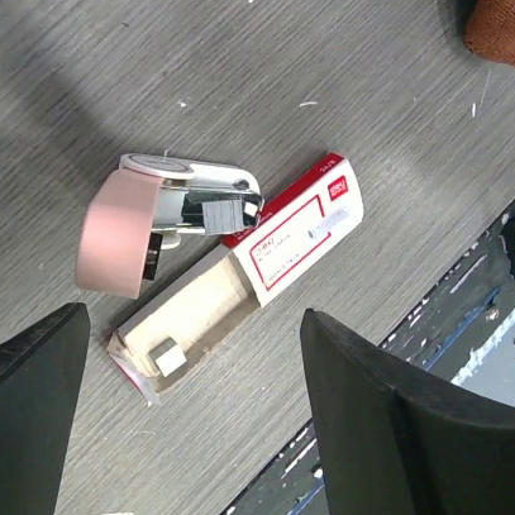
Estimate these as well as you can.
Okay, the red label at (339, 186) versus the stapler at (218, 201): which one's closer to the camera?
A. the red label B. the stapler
B. the stapler
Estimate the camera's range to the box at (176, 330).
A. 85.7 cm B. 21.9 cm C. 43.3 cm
B. 21.9 cm
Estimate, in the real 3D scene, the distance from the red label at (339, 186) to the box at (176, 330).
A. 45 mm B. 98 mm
B. 98 mm
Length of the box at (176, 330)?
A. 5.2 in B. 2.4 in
A. 5.2 in
